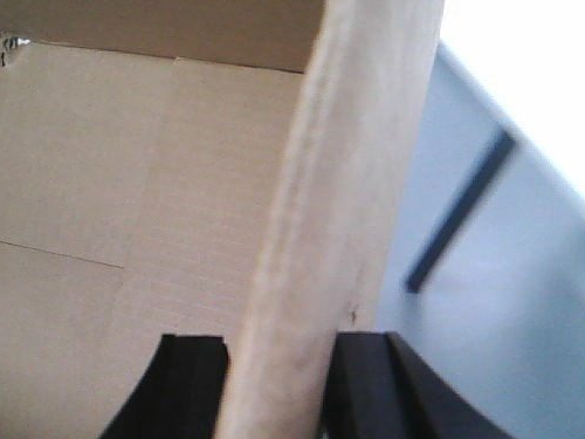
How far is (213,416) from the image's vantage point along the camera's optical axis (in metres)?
0.090

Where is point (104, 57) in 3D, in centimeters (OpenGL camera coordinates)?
(-11.6, 10.0, -35.3)

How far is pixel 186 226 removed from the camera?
325mm

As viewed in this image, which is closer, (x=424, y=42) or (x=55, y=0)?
(x=424, y=42)

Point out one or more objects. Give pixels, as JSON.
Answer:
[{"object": "dark table leg", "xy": [461, 211]}]

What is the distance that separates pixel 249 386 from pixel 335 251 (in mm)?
29

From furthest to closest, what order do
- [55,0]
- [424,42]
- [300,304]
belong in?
1. [55,0]
2. [424,42]
3. [300,304]

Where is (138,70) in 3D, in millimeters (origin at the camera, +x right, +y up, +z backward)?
(-94, 91, -348)

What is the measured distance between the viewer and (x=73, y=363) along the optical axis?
329mm

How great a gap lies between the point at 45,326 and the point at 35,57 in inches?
6.69

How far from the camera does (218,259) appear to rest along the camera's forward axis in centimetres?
31.6

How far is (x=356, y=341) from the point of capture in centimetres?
10.4

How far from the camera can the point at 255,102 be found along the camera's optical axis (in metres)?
0.325

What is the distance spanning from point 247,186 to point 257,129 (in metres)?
0.033

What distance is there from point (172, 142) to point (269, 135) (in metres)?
0.059

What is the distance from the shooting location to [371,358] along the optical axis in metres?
0.100

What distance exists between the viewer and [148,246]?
32.8cm
